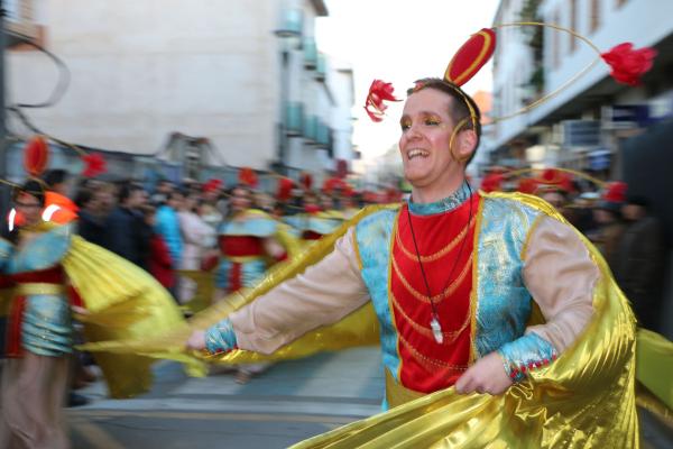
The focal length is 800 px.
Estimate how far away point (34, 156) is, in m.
4.941
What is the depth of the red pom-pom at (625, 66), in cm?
278.9
